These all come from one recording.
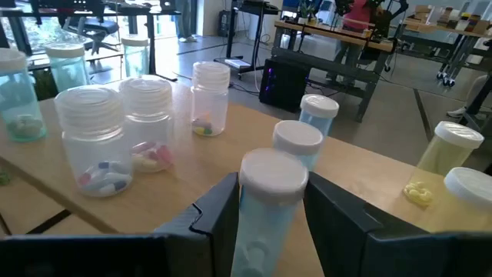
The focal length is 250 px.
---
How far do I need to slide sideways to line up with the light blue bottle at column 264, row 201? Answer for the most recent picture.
left by 0.5 centimetres
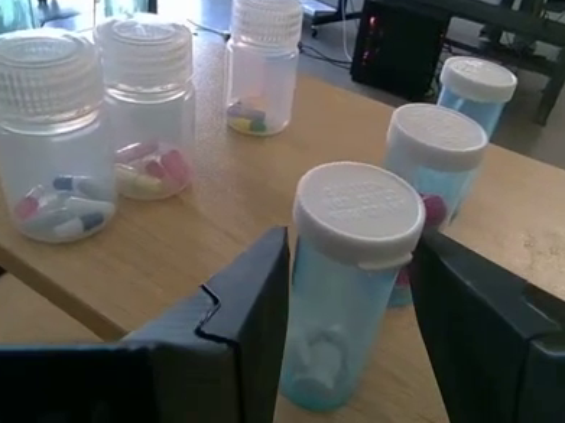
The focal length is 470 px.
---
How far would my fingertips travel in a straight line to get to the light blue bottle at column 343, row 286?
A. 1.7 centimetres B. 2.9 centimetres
A.
